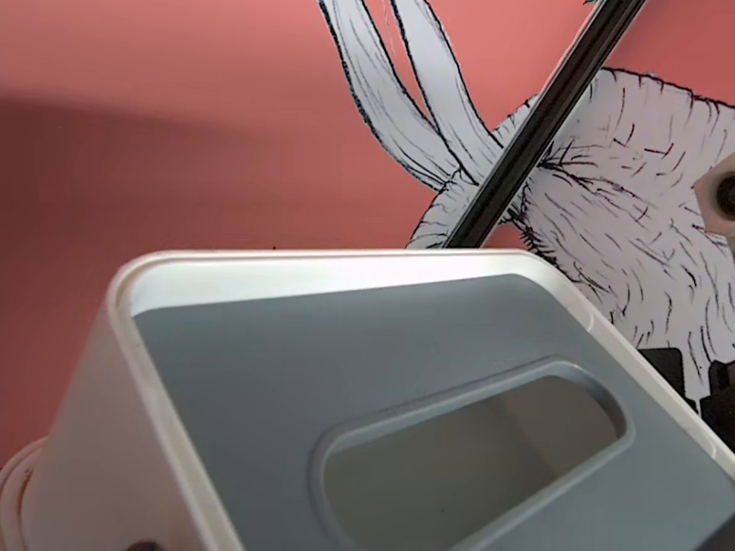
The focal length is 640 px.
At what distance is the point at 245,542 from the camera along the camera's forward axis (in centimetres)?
11.0

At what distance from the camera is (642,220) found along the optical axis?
699 millimetres

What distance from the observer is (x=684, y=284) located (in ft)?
2.205

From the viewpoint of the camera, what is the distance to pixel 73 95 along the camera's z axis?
0.433 metres

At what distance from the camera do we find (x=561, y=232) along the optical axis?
0.773 meters

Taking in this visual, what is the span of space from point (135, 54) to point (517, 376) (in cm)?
35.8

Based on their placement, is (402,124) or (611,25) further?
(611,25)

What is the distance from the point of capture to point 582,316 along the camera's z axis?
0.231 meters

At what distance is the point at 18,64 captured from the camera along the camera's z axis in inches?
15.83

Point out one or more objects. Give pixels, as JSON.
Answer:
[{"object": "grey lid", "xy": [469, 448]}]

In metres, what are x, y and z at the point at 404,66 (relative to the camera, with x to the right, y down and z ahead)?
(0.037, -0.184, 0.587)

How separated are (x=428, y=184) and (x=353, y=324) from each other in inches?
22.96

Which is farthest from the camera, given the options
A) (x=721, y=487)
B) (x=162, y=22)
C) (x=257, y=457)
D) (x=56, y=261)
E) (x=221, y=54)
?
(x=56, y=261)

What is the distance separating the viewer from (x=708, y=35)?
2.060ft

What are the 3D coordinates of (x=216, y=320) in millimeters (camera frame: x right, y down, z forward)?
(-31, 8, 147)

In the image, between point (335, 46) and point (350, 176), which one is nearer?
point (335, 46)

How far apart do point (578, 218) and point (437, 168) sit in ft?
0.617

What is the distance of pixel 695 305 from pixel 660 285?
0.144 ft
